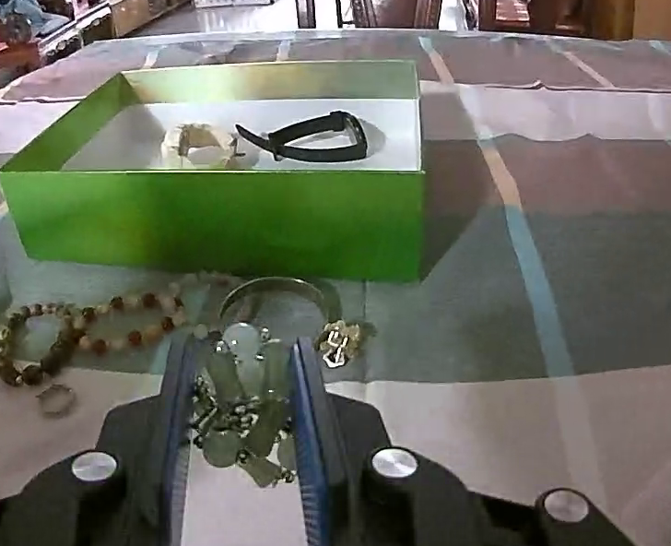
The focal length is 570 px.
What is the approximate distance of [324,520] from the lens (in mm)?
74

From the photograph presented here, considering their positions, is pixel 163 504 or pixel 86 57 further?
pixel 86 57

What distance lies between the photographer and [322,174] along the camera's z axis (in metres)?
0.296

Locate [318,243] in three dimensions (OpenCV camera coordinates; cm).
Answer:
(-1.0, -1.7, 32.6)

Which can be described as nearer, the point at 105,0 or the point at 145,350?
the point at 145,350

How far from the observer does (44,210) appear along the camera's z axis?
333mm

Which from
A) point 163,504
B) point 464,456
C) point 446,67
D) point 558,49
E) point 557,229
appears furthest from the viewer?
point 558,49

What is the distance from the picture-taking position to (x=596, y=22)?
7.331 ft

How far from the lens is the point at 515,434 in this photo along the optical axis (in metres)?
0.249

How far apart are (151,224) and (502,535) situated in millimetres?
300

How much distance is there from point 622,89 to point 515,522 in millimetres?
644

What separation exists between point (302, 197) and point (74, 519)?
256 mm

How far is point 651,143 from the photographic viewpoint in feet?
1.563

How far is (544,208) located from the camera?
396mm

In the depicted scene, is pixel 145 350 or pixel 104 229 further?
pixel 104 229

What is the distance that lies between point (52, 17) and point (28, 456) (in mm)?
3383

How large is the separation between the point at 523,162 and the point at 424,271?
173 millimetres

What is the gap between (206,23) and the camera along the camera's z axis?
160.76 inches

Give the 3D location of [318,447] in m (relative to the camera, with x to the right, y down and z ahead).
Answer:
(-0.002, 0.027, 0.085)

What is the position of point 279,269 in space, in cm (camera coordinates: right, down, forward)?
(-3.4, -0.2, 34.2)

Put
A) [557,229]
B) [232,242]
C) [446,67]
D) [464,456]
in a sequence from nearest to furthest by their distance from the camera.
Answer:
[464,456], [232,242], [557,229], [446,67]

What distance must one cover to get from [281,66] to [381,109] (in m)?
0.093

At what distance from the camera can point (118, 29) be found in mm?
3624
